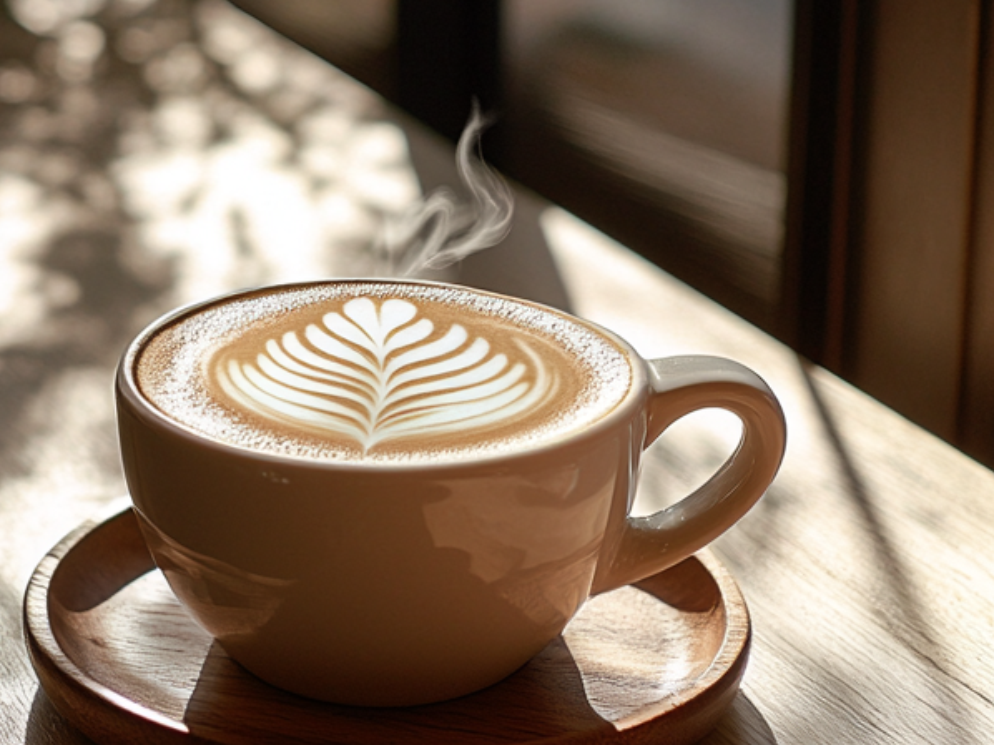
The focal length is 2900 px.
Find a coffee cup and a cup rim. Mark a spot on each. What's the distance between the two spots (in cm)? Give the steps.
Coffee cup: pixel (411, 478), depth: about 55.0 cm
Cup rim: pixel (371, 466), depth: about 55.0 cm
Offset in the image plane: about 0.8 cm
Depth offset = 55.0 - 55.0 = 0.0 cm
Straight-line distance = sqrt(offset in the image plane^2 + depth offset^2) = sqrt(0.8^2 + 0.0^2) = 0.8 cm
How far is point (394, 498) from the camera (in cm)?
55.1
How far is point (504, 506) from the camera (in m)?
0.55
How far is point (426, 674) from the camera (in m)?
0.58
